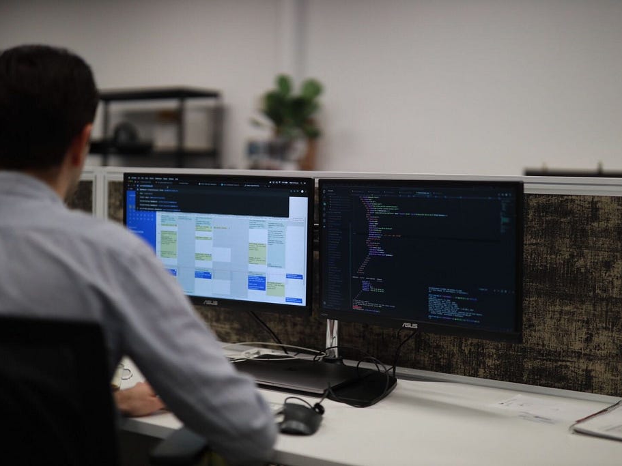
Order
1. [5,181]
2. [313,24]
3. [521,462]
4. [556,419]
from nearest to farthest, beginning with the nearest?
[5,181]
[521,462]
[556,419]
[313,24]

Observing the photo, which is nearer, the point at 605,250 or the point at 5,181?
the point at 5,181

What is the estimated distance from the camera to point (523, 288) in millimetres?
1325

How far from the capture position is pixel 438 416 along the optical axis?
125 cm

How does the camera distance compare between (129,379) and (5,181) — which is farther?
(129,379)

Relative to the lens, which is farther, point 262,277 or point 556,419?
point 262,277

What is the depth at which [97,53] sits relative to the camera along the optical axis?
236 inches

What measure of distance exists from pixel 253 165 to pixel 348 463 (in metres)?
4.02

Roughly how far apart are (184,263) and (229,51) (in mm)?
4047

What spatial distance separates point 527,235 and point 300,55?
386 cm

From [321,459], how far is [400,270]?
1.43ft

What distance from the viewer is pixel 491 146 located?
431cm

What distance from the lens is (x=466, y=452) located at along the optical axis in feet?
3.53

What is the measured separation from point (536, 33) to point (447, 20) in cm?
59

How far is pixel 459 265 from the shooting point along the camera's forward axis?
127 cm

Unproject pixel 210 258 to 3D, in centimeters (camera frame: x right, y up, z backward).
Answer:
(-23, -6, -152)

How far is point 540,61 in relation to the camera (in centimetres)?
414

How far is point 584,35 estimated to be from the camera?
4.00 metres

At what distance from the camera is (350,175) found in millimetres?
1439

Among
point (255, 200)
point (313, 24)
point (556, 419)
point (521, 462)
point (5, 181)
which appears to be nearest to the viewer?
point (5, 181)

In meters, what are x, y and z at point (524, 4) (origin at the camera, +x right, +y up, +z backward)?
(1.32, 1.42, -4.17)

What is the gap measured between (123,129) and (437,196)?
4.68 metres

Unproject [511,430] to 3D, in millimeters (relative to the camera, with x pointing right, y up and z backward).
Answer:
(349, -345, -1176)
